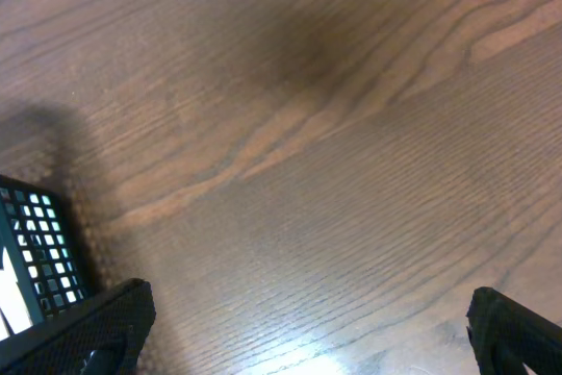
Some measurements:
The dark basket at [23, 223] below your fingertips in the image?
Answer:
No
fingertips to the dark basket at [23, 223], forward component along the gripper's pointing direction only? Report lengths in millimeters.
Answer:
Approx. 139 mm
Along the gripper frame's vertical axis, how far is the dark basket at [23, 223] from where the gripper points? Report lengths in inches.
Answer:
Down by 2.2 in
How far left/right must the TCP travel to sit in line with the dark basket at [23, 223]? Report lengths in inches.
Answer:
Left by 8.3 in
